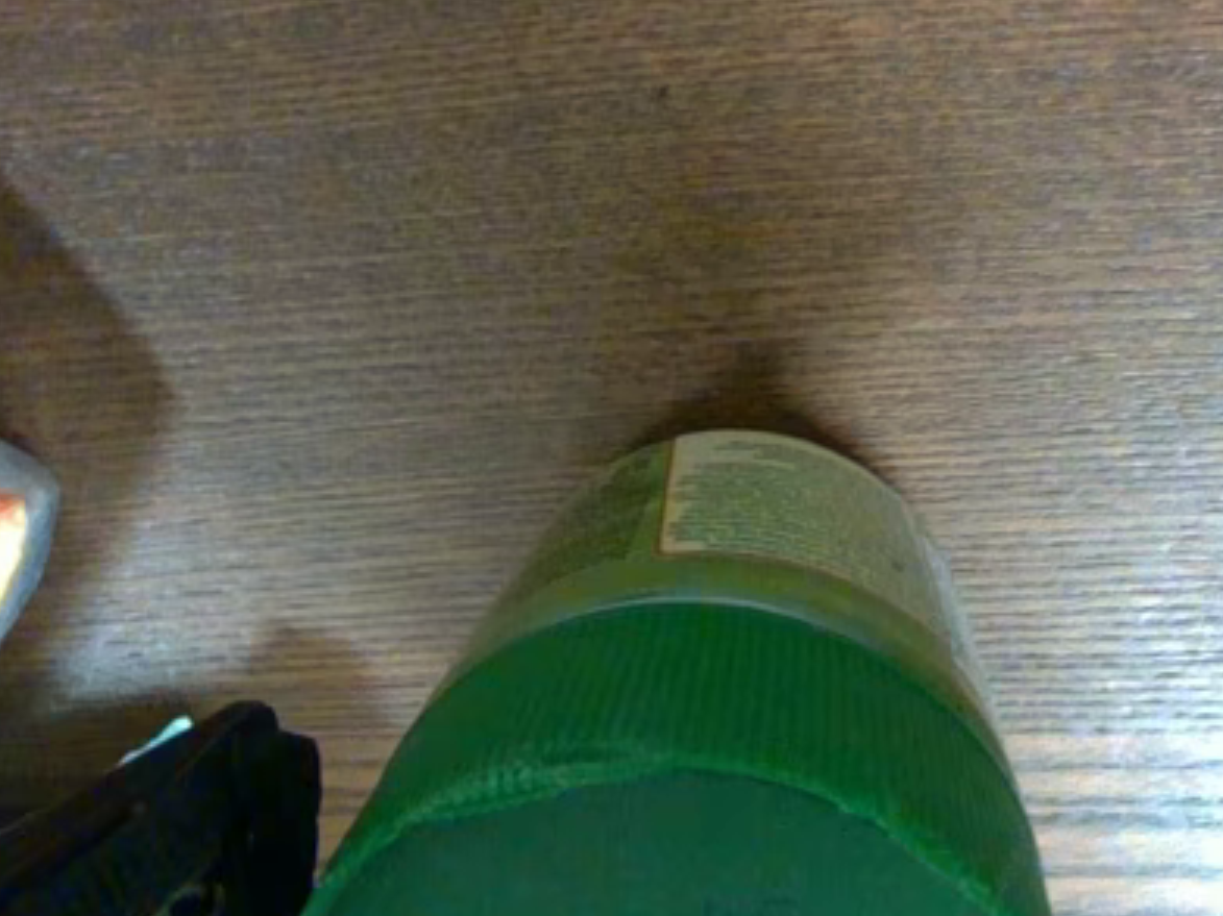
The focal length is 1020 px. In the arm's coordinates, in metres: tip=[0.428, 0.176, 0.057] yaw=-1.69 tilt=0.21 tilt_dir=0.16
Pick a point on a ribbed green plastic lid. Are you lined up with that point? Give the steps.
Ribbed green plastic lid: at (683, 789)
Spot straight below the gripper: (767, 529)
Gap right in the picture ≈ -0.003 m
Gap up in the picture ≈ 0.013 m, ignoring height (the point only appears below the landing spot because of the viewpoint)
Picture right, in the arm's axes = (cos(yaw), sin(yaw)) = (cos(-1.69), sin(-1.69)) = (-0.119, -0.993)
Picture up, in the arm's axes = (-sin(yaw), cos(yaw)) = (0.993, -0.119)
Move = gap right · picture right + gap up · picture up = -0.003 · (-0.119, -0.993) + 0.013 · (0.993, -0.119) = (0.013, 0.001) m
New position = tip + move = (0.428, 0.176) + (0.013, 0.001) = (0.441, 0.177) m
Length of the move = √(0.013² + 0.001²) = 0.013 m
Lined up (within 0.02 m)? 0.013 < 0.02, so yes
